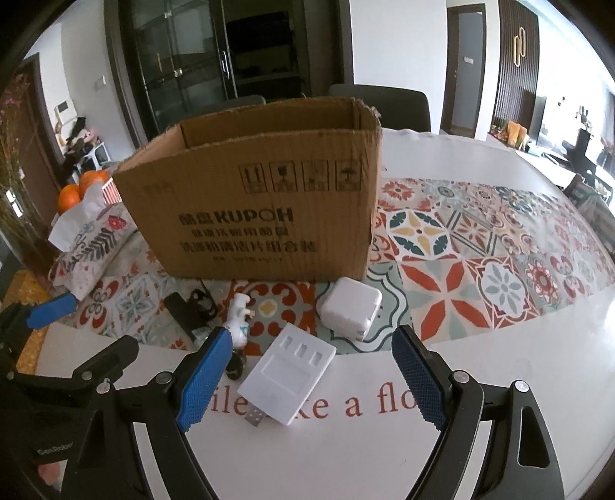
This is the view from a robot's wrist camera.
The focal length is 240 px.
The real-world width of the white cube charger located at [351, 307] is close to 43 millimeters.
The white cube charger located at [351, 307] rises 29 millimeters from the tabletop.
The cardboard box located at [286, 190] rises 150 millimeters from the tabletop.
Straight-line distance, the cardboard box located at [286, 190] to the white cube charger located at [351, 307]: 104 millimeters.
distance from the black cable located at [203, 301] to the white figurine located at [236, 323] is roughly 51 millimeters
